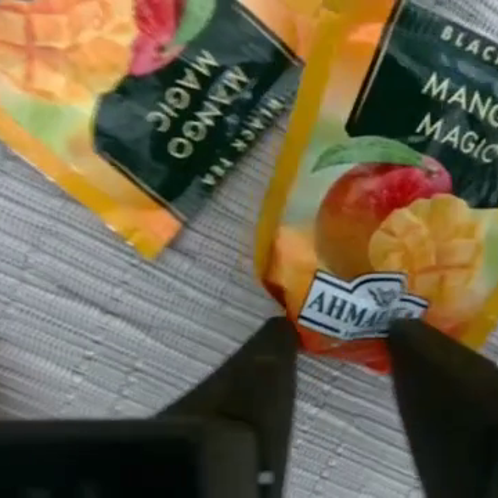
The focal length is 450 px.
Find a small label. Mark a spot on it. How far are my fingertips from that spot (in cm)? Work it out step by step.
Where the fingertips would meet: at (343, 328), depth ≈ 10.9 cm
Small label: at (350, 310), depth ≈ 9.0 cm
Ahead = object depth - fingertip depth = 9.0 - 10.9 = -1.9 cm
Right of the fingertips ≈ 0.0 cm
Down from the fingertips ≈ -0.7 cm
Distance = √(ahead² + right² + down²) = √((-1.9)² + 0.0² + (-0.7)²) = 2.0 cm
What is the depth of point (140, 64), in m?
0.083
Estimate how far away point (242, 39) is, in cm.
8.3
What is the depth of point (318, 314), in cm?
8.9
